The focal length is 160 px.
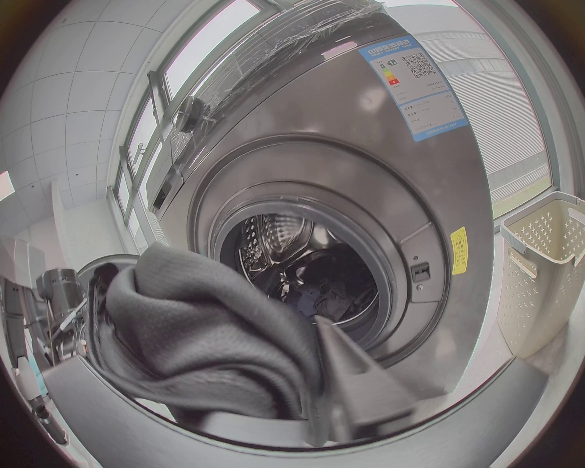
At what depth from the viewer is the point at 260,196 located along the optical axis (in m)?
0.198

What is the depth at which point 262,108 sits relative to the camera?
14.6 centimetres

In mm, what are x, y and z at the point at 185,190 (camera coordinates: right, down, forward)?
(-190, -76, 243)

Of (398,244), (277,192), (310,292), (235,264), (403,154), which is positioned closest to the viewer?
(403,154)

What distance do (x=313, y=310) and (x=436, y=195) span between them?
0.348 meters

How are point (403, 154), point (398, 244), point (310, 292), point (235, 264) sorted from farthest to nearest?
point (310, 292) > point (235, 264) > point (398, 244) > point (403, 154)

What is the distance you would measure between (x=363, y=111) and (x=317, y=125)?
0.046 metres

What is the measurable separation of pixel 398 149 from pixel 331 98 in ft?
0.259

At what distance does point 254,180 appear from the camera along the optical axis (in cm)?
19.4

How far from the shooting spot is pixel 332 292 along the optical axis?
343mm

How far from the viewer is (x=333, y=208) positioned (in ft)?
0.549

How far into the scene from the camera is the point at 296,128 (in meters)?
0.145

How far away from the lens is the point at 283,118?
0.145 meters

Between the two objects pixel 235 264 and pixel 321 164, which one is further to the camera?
pixel 235 264

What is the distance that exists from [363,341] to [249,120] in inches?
14.07

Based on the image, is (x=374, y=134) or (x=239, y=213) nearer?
(x=374, y=134)

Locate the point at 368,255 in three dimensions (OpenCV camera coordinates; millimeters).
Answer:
(85, 25, 167)

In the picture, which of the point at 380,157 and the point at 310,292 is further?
the point at 310,292

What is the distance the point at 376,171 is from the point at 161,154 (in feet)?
1.255

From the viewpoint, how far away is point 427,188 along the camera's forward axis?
0.117 m

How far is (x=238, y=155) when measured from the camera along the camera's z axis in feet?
0.602

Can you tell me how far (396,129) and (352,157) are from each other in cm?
4.9

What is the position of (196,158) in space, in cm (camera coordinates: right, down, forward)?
(-14.7, -11.5, 20.5)
